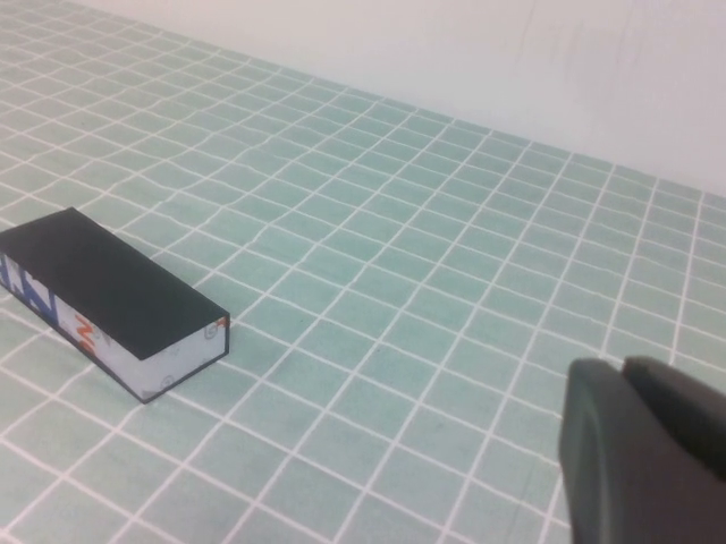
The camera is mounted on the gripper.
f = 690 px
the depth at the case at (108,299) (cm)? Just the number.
43.5
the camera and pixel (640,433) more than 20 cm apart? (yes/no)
no
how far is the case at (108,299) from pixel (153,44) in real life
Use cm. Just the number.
55.8
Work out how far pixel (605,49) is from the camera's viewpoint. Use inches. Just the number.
27.3
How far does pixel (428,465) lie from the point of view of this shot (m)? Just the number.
0.410
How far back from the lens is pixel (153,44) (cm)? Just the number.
88.2
